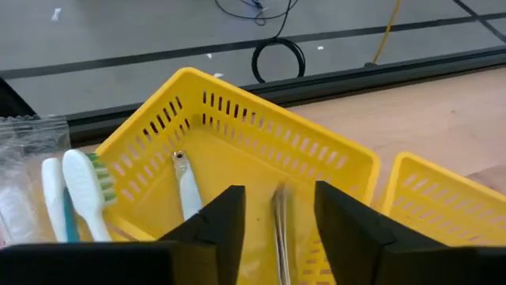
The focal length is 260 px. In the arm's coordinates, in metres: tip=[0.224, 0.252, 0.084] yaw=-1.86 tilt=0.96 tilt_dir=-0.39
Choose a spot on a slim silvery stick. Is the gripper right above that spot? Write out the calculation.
Slim silvery stick: pixel (280, 229)
Where the gripper would land: (252, 241)
Gap right in the picture ≈ 0.020 m
Gap up in the picture ≈ 0.008 m
Picture right, in the arm's axes = (cos(yaw), sin(yaw)) = (cos(-1.86), sin(-1.86)) = (-0.285, -0.958)
Picture up, in the arm's axes = (-sin(yaw), cos(yaw)) = (0.958, -0.285)
Move = gap right × picture right + gap up × picture up = 0.020 × (-0.285, -0.958) + 0.008 × (0.958, -0.285) = (0.002, -0.021) m
Goal = tip + move = (0.224, 0.252) + (0.002, -0.021) = (0.226, 0.231) m
Length of the move = √(0.002² + (-0.021)²) = 0.021 m
Lined up (within 0.02 m)? 0.021 ≥ 0.02, so no
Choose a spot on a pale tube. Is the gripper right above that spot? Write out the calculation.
Pale tube: pixel (187, 190)
Where the gripper would land: (252, 241)
Gap right in the picture ≈ -0.049 m
Gap up in the picture ≈ 0.032 m
Picture right, in the arm's axes = (cos(yaw), sin(yaw)) = (cos(-1.86), sin(-1.86)) = (-0.285, -0.958)
Picture up, in the arm's axes = (-sin(yaw), cos(yaw)) = (0.958, -0.285)
Move = gap right × picture right + gap up × picture up = -0.049 × (-0.285, -0.958) + 0.032 × (0.958, -0.285) = (0.045, 0.038) m
Goal = tip + move = (0.224, 0.252) + (0.045, 0.038) = (0.269, 0.290) m
Length of the move = √(0.045² + 0.038²) = 0.059 m
Lined up (within 0.02 m)? 0.059 ≥ 0.02, so no
